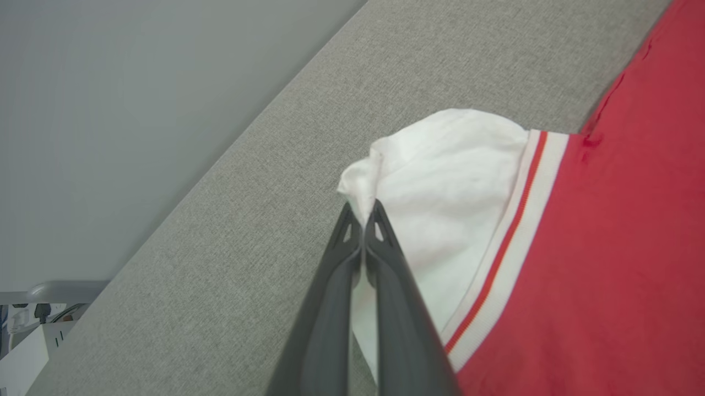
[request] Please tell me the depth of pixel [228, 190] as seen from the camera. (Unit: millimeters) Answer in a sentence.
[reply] The z-distance from the camera to pixel [228, 190] is 194 millimeters.
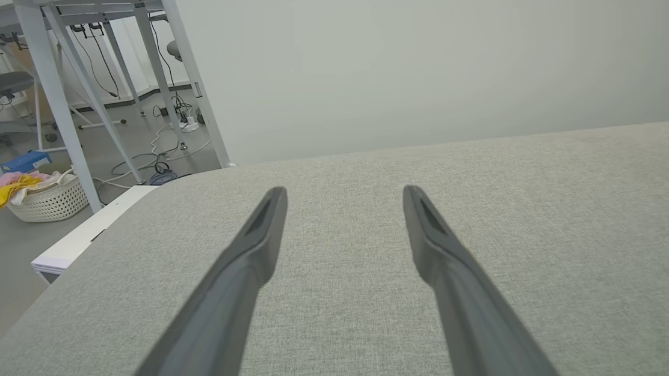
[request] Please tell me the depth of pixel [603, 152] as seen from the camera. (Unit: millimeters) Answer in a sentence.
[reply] The z-distance from the camera to pixel [603, 152] is 372 millimeters.
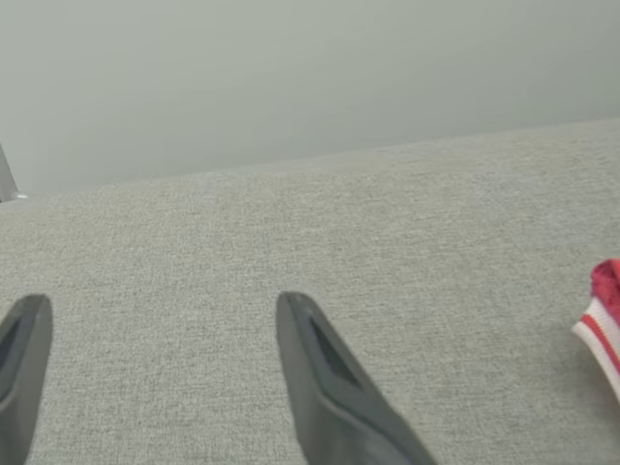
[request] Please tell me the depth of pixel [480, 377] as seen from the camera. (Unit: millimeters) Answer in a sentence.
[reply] The z-distance from the camera to pixel [480, 377] is 242 millimeters.
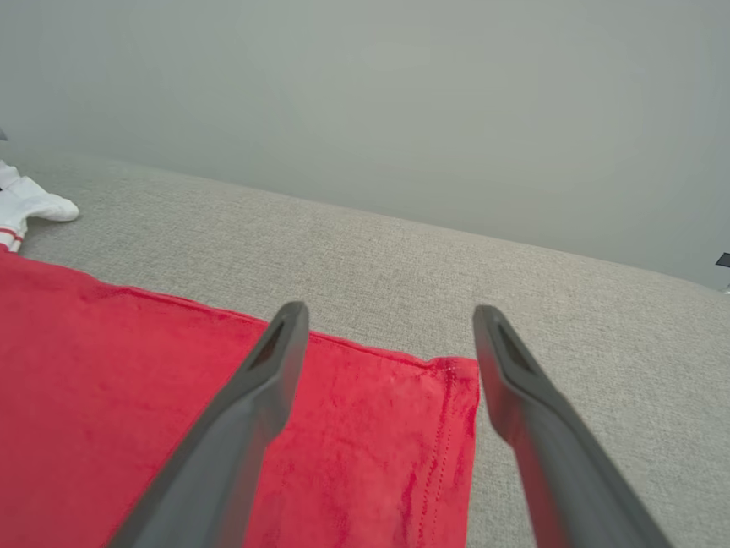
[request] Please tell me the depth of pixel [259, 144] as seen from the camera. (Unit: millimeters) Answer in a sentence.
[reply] The z-distance from the camera to pixel [259, 144] is 592 millimeters.
